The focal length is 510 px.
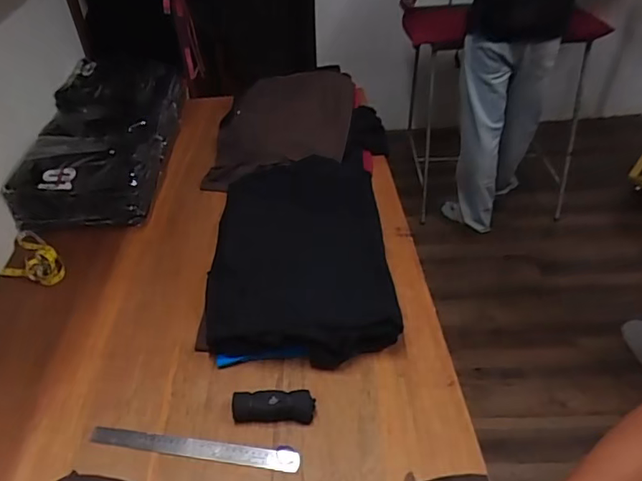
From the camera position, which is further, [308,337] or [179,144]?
[179,144]

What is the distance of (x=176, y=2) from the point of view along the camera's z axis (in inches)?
57.35

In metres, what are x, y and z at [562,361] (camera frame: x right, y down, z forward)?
(0.832, 0.422, 1.866)

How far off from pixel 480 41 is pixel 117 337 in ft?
5.86

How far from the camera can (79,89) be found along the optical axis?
138.8cm

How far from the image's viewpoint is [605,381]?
182.4 centimetres

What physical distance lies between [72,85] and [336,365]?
110.9cm

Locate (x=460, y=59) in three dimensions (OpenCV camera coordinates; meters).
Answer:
(0.580, -0.766, 2.245)

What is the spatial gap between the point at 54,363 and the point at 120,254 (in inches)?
11.15

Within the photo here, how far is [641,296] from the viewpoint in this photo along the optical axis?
2119 mm

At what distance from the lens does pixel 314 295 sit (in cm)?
88.5

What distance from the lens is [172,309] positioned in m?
0.98

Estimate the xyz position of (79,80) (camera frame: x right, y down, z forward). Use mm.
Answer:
(-697, -462, 1436)

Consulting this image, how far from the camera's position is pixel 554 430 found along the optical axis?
1663mm

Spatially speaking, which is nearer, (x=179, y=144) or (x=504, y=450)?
(x=179, y=144)

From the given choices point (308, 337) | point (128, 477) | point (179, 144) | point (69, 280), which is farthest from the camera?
point (179, 144)

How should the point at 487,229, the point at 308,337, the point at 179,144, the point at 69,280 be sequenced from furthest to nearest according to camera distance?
the point at 487,229, the point at 179,144, the point at 69,280, the point at 308,337

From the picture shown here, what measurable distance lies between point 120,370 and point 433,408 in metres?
0.53

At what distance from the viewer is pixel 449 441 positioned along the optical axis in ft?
2.58

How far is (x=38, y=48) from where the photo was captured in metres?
1.30

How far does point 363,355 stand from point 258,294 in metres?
0.21

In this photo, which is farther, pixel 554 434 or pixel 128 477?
pixel 554 434

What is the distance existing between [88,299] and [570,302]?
1.81m
